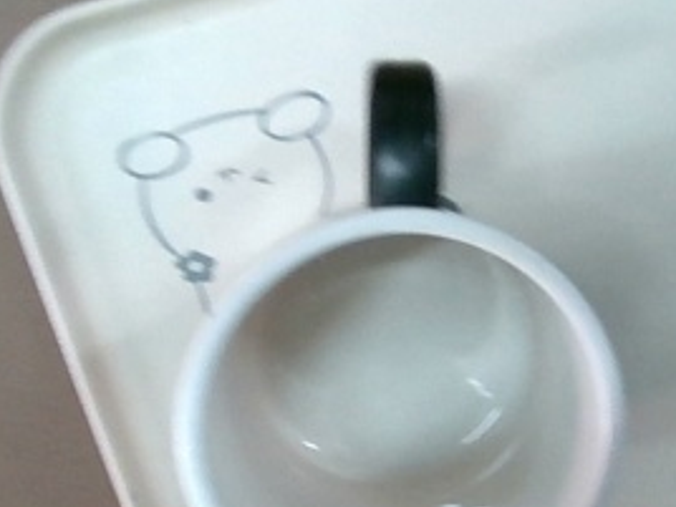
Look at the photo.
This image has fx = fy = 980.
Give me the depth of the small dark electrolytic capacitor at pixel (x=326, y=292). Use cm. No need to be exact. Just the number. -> can't see any small dark electrolytic capacitor
